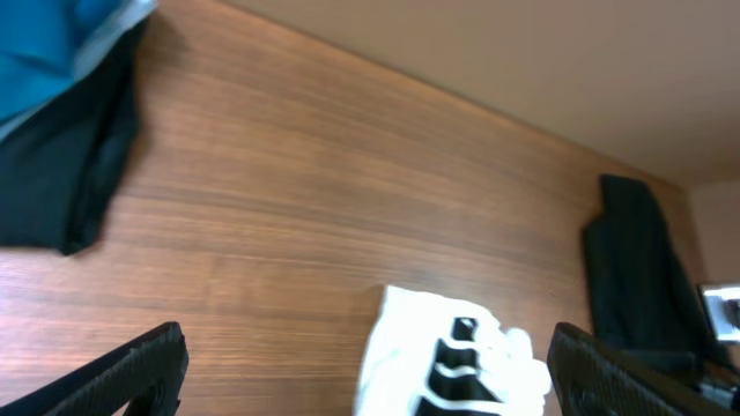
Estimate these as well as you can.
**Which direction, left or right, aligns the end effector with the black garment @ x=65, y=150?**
left

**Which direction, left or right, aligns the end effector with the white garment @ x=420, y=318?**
right

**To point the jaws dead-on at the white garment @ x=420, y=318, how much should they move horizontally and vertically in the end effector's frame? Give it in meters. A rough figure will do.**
right 0.05 m / down 0.19 m

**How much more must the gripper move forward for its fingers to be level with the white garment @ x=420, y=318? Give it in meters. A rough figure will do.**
~0.22 m

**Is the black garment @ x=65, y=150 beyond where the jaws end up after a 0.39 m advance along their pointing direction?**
nope

